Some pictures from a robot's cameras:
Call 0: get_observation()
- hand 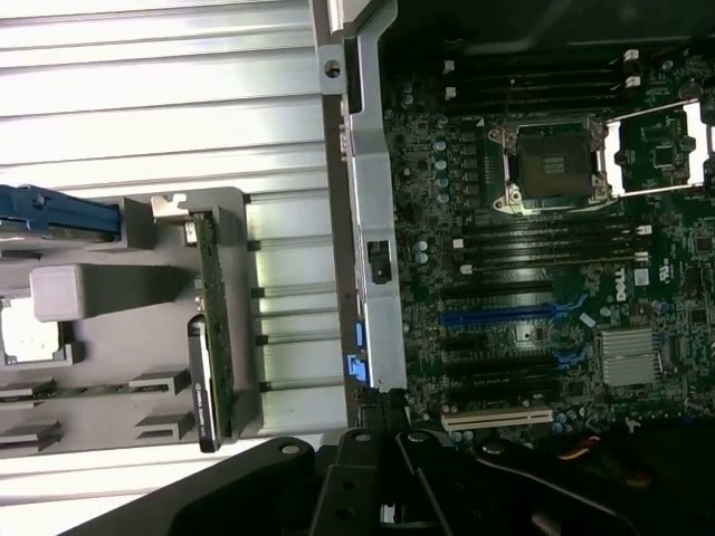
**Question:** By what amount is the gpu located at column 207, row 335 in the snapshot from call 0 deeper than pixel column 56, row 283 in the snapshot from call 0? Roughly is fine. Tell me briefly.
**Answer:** 68 millimetres farther.

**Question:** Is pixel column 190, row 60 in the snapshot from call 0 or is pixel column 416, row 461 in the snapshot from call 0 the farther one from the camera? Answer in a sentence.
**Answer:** Pixel column 190, row 60 in the snapshot from call 0 is deeper.

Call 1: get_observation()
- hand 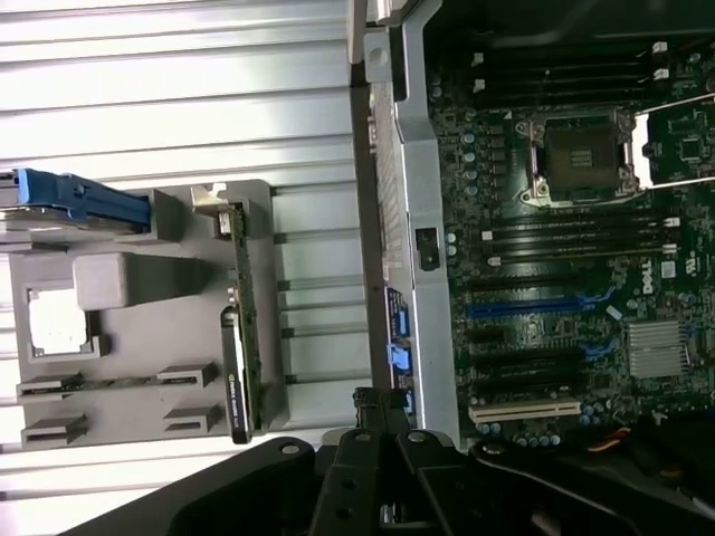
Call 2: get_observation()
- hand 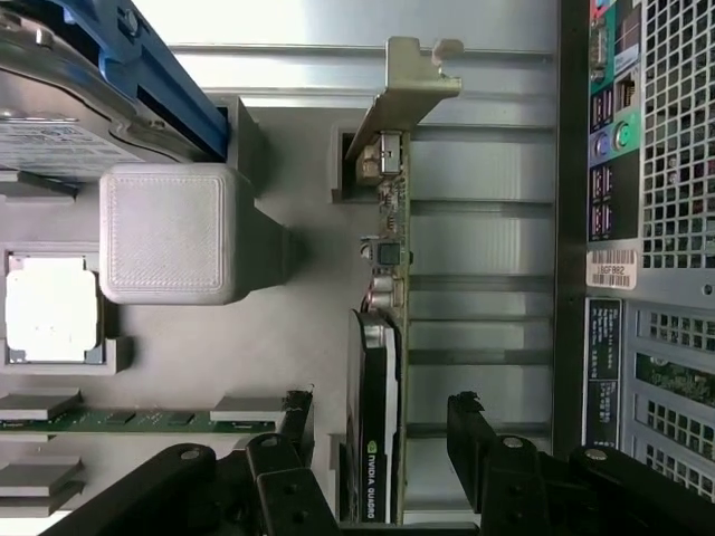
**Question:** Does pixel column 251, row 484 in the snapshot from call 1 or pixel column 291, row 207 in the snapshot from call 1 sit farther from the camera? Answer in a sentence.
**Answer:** Pixel column 291, row 207 in the snapshot from call 1 sits farther back.

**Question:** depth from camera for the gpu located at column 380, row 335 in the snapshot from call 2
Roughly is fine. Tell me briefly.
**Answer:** Roughly 155 millimetres from the viewpoint.

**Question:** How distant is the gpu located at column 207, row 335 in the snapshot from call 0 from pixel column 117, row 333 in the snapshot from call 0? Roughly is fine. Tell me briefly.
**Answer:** approx 124 millimetres

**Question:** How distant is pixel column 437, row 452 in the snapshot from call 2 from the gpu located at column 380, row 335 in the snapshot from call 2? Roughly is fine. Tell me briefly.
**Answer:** approx 117 millimetres

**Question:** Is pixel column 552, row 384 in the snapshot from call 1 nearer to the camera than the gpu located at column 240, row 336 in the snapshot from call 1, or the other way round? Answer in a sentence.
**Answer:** The gpu located at column 240, row 336 in the snapshot from call 1 is the nearer one.

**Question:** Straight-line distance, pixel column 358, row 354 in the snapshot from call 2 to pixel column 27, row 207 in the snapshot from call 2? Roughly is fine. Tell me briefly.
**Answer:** ~190 millimetres

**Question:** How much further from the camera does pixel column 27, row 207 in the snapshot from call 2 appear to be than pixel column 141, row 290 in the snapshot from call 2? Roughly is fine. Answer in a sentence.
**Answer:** Pixel column 27, row 207 in the snapshot from call 2 is 135 millimetres farther back.

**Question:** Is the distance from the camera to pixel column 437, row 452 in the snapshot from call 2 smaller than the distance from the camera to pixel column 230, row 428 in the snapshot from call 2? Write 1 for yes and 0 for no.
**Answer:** 0

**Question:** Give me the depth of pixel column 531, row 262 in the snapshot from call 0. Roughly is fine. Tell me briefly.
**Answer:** Maybe 352 millimetres.

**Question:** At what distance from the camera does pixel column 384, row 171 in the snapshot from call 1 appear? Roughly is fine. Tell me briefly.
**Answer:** Around 276 millimetres.

